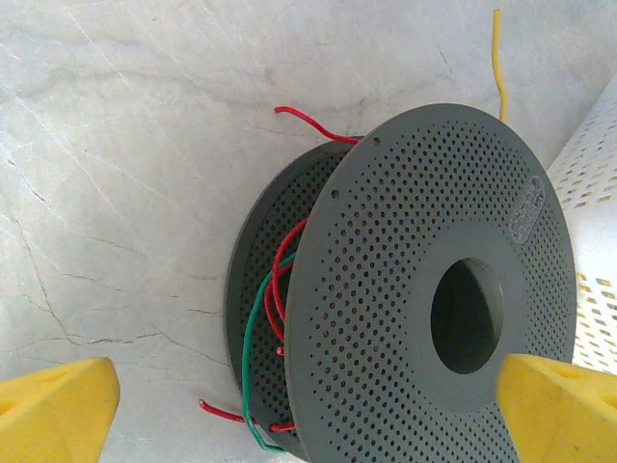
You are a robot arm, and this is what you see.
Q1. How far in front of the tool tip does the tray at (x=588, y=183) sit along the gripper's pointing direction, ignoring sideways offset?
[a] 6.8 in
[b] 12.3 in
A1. a

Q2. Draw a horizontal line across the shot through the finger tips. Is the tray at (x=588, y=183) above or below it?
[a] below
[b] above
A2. b

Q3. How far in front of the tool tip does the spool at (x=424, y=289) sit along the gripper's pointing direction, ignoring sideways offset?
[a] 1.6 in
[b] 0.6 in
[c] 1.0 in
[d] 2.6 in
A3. d

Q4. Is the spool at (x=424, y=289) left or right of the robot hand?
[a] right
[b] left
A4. a

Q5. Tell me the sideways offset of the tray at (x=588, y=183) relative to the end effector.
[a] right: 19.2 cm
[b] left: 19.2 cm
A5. a

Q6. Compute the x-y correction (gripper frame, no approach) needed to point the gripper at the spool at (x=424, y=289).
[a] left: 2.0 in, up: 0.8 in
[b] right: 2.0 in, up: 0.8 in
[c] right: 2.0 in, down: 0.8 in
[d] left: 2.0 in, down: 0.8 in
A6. c

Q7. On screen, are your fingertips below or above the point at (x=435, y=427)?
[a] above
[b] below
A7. a

